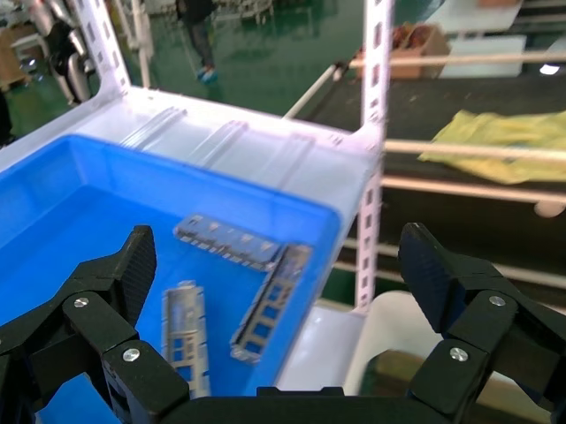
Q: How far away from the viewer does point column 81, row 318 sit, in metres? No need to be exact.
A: 0.09 metres
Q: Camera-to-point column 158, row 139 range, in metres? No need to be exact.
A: 0.61 metres
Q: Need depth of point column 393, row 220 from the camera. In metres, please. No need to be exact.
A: 1.45 metres
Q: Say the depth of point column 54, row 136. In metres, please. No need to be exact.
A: 0.57 metres
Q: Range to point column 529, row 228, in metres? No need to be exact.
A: 1.34 metres
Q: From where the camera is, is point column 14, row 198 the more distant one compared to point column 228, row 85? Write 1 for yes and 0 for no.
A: 0
